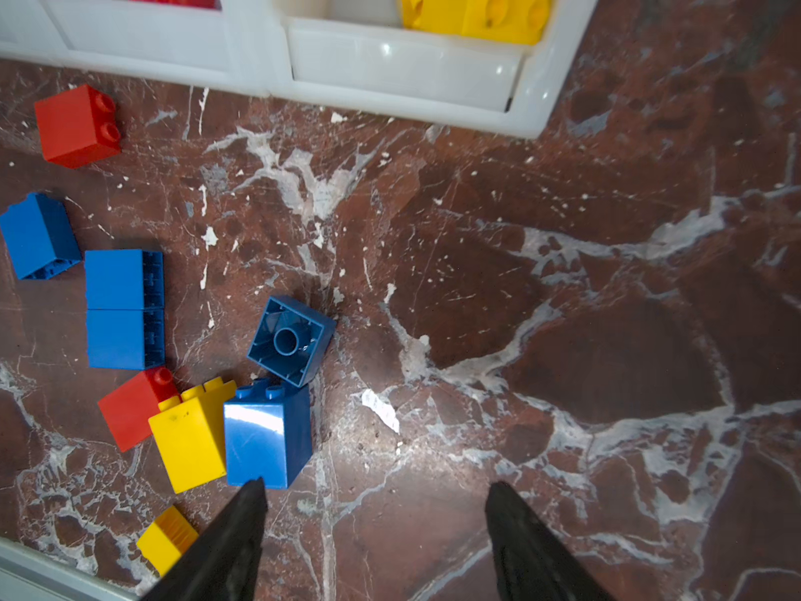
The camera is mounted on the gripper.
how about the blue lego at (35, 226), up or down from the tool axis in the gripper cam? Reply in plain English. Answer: In the picture, up.
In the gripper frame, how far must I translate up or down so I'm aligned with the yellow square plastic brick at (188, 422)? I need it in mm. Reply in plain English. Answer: It's 38 mm down.
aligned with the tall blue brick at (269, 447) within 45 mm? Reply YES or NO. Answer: NO.
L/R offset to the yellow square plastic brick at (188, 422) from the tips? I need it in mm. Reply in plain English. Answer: About 89 mm to the left, I think.
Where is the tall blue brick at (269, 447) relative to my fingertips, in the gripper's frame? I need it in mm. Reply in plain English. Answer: The gripper should go 47 mm to the left, 42 mm down and 53 mm forward.
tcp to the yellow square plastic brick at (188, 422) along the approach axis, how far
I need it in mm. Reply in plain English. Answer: Roughly 64 mm ahead of the tips.
